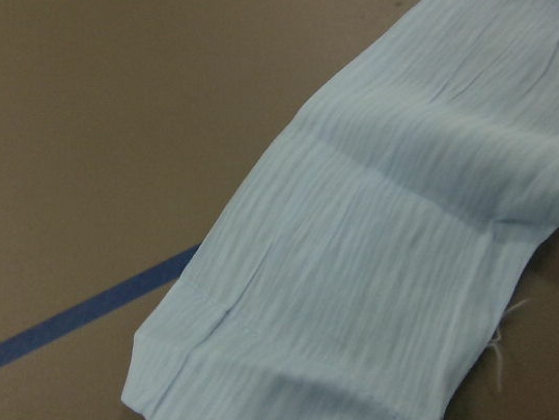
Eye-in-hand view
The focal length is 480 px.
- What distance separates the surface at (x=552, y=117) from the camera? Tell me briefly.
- Somewhere near 0.217m.
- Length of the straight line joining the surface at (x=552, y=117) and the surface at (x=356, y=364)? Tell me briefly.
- Roughly 0.143m.
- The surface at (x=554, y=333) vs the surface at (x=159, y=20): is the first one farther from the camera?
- no
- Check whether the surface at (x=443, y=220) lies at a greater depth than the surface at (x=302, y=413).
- yes
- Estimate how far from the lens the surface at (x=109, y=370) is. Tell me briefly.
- It's about 0.190m away.
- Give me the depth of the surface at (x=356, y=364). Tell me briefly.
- Looks like 0.178m.
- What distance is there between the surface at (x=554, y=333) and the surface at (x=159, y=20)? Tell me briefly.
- Best guess: 0.247m.
